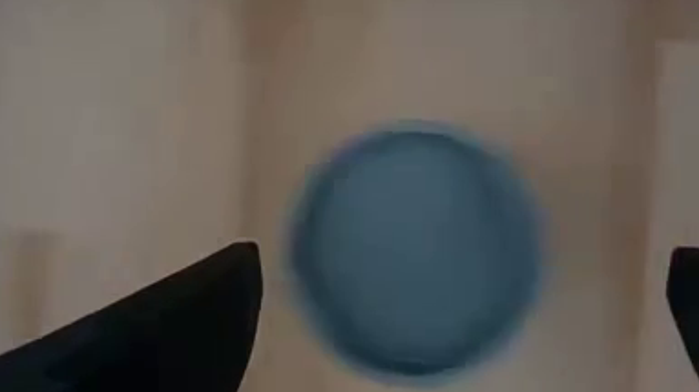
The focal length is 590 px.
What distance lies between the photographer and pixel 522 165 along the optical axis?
0.19m

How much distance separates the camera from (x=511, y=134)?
191mm

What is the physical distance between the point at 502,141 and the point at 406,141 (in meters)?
0.06

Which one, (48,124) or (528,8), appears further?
(48,124)

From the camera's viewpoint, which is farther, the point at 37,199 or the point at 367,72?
the point at 37,199

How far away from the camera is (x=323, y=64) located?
20.2 centimetres

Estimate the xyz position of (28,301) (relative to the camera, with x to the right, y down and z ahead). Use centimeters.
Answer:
(-11.5, 3.8, 23.1)

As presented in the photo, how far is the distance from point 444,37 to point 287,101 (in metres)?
0.06

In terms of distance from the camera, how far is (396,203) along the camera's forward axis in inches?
5.83

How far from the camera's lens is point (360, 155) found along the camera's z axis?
0.487 ft

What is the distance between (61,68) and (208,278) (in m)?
0.16

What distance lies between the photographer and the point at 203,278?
92mm

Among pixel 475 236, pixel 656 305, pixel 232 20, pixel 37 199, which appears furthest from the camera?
pixel 37 199

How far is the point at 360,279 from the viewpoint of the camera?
0.15 meters

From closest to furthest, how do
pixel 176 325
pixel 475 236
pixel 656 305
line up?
pixel 176 325, pixel 475 236, pixel 656 305

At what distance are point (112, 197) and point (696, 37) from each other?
0.21 meters

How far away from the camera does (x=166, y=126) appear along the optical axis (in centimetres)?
21.5

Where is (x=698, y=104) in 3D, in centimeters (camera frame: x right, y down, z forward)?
(11.3, -3.0, 17.8)

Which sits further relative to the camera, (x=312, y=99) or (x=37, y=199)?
(x=37, y=199)

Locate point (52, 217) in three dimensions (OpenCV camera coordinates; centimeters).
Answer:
(-10.5, 0.8, 22.6)

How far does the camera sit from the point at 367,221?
150 mm

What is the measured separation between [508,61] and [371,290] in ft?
0.30
